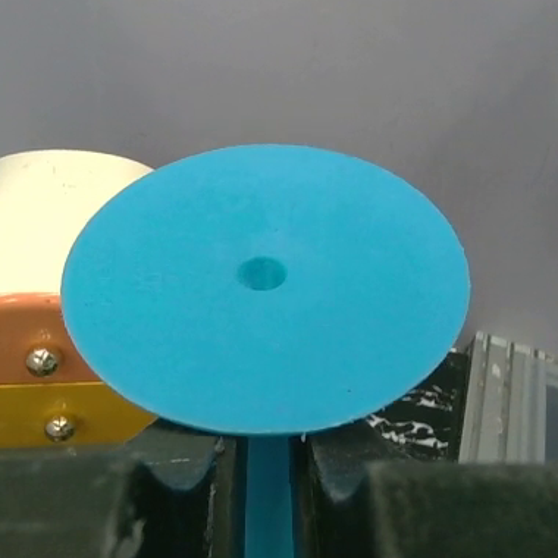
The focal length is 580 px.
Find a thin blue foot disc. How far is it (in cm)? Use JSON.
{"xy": [260, 290], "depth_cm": 10.9}
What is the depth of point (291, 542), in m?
0.10
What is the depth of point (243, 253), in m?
0.11
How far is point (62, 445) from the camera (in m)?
0.44
